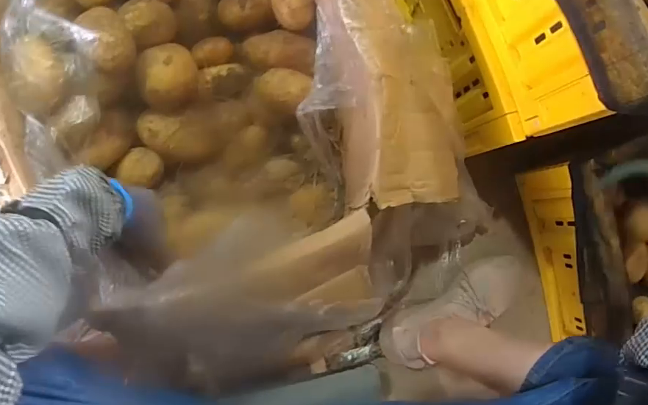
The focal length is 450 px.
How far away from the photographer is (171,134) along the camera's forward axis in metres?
0.545

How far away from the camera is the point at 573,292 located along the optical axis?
2.086 ft

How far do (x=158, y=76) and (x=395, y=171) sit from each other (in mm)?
295

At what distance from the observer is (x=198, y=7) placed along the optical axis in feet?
1.837

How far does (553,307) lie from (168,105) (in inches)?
26.51

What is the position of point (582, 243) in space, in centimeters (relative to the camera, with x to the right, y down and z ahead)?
(35.2, 4.9, 53.7)

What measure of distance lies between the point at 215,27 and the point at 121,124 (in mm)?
188

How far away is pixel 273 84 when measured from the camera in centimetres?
53.5

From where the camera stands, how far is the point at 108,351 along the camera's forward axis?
1.354 ft

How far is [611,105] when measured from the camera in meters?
0.312

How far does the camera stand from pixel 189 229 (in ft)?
1.818

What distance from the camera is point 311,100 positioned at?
1.590 ft

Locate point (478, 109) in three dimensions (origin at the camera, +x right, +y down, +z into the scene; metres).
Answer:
(0.192, -0.114, 0.524)

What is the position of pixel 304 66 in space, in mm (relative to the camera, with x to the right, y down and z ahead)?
(-21, -167, 541)

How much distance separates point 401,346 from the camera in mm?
613
